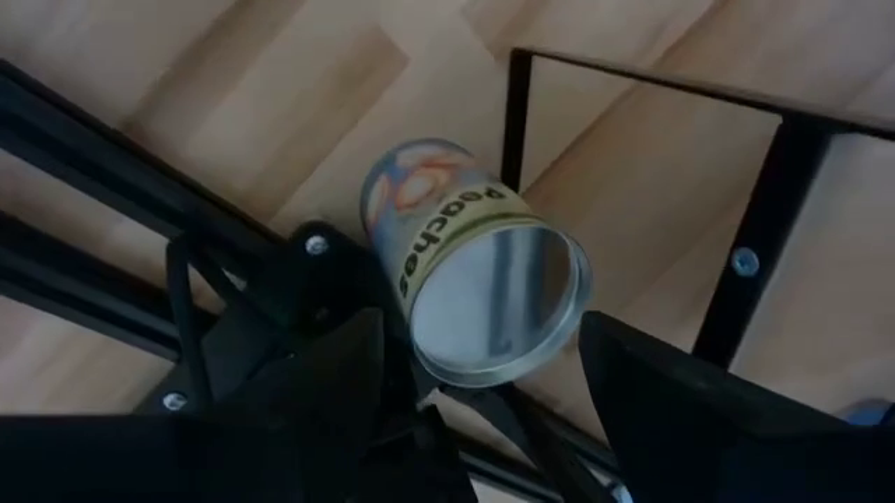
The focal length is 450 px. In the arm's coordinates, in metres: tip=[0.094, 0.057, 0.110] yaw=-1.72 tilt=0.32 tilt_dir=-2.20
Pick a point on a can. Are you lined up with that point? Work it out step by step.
Can: pixel (490, 273)
Going straight down, the gripper lands at: (441, 250)
Offset right in the picture: about 0.017 m
Offset up in the picture: about -0.012 m
Picture right, in the arm's axes = (cos(yaw), sin(yaw)) = (cos(-1.72), sin(-1.72)) = (-0.149, -0.989)
Picture up, in the arm's axes = (-sin(yaw), cos(yaw)) = (0.989, -0.149)
Move = offset right * picture right + offset up * picture up = 0.017 * (-0.149, -0.989) + (-0.012) * (0.989, -0.149) = (-0.014, -0.015) m
New position = tip + move = (0.094, 0.057) + (-0.014, -0.015) = (0.080, 0.042) m
Length of the move = sqrt((-0.014)^2 + (-0.015)^2) = 0.021 m
Lined up (within 0.02 m)? 0.021 >= 0.02, so no
